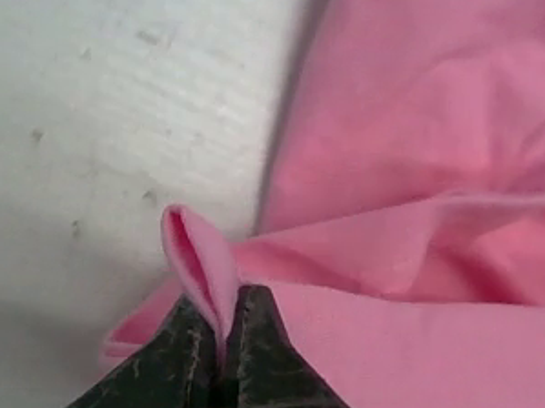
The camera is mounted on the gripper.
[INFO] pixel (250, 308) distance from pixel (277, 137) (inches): 3.9
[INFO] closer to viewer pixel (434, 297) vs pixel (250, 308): pixel (250, 308)
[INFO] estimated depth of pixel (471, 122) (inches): 8.2
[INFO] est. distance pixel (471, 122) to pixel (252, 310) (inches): 4.4
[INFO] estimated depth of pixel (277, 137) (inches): 8.5
